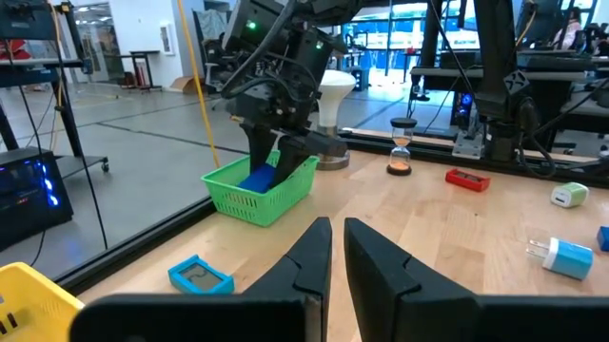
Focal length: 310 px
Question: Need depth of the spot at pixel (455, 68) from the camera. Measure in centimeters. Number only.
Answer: 96.6

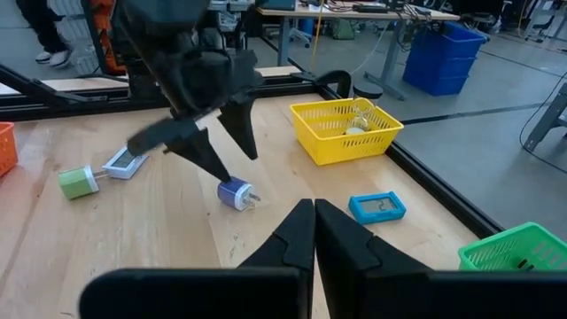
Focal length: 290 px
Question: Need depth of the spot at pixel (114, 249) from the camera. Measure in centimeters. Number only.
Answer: 29.8

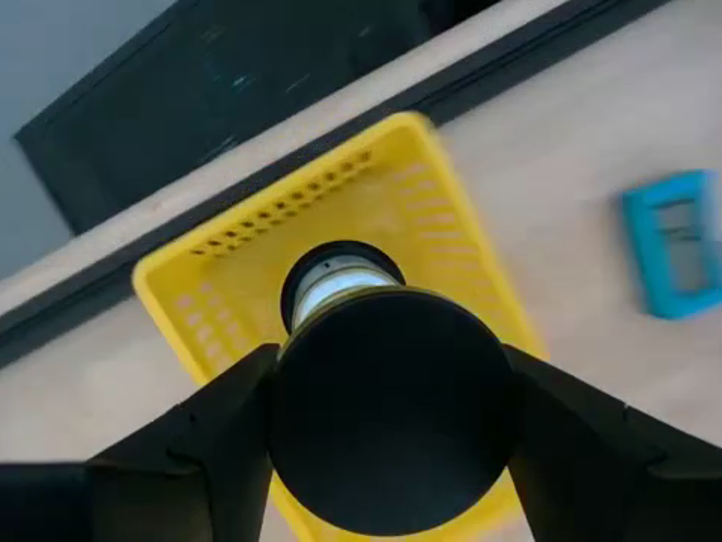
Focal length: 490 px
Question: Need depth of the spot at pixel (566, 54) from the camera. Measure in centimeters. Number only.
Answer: 19.0

